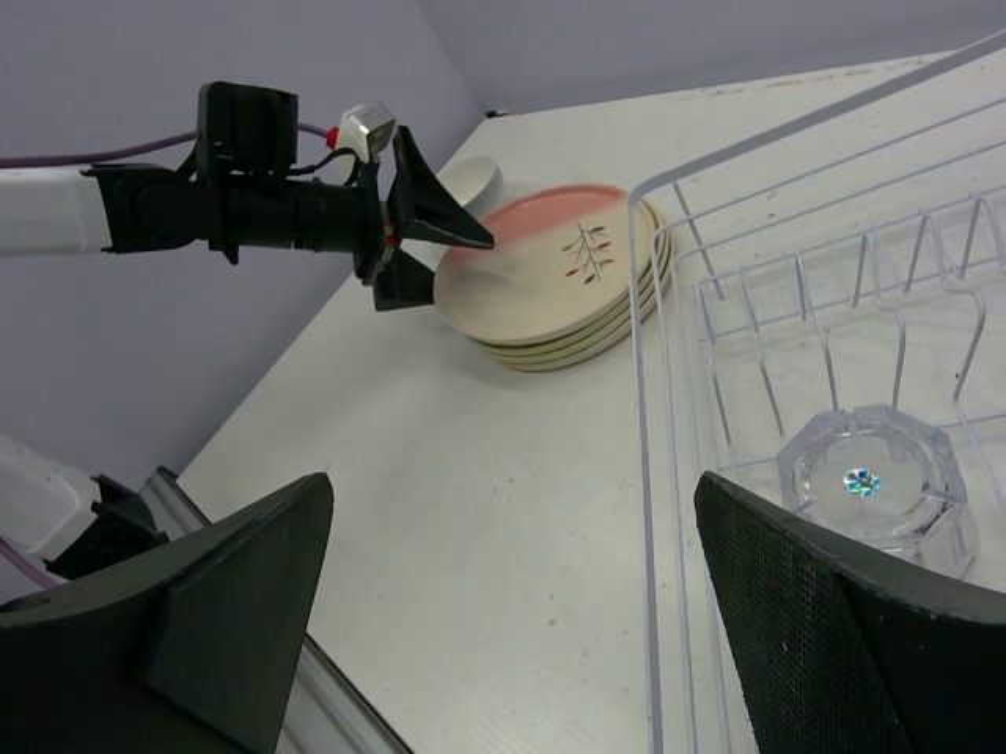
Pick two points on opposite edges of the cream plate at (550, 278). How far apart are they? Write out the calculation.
Actual span ~ 18.4 cm
Opposite edges: (434, 287), (628, 248)
Span in the image = sqrt((628 - 434)**2 + (287 - 248)**2) = 198 px
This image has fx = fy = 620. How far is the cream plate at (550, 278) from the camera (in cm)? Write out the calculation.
Depth = focal length * actual span / span in the image = 620 * 18.4 / 198 = 57.6 cm
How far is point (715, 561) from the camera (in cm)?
13.0
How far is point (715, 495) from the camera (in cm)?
13.1
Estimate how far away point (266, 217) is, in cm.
47.5
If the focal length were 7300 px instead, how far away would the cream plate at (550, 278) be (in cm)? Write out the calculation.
Depth = focal length * actual span / span in the image = 7300 * 18.4 / 198 = 678.4 cm
